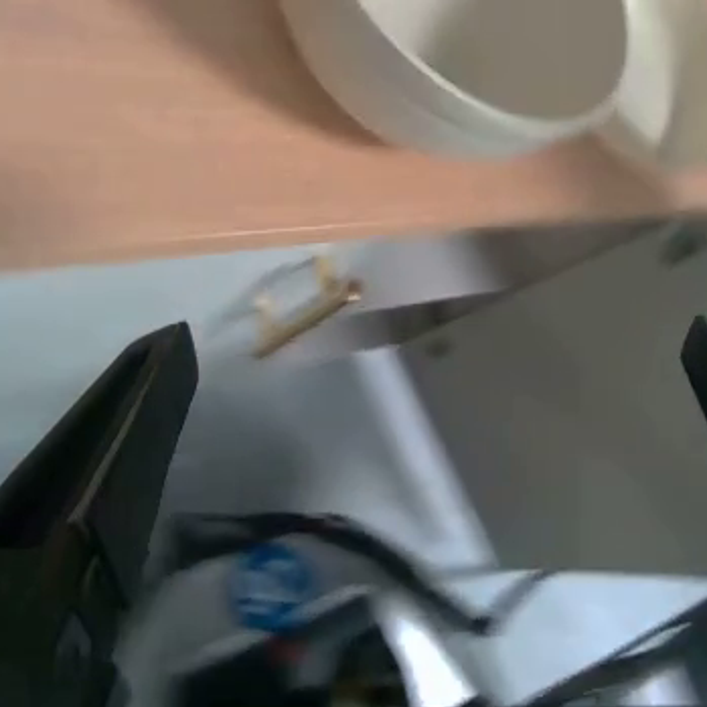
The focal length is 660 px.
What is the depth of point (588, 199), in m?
0.32
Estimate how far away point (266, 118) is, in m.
0.23
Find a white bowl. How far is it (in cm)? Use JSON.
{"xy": [489, 77], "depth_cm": 27.4}
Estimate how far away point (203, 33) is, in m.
0.23
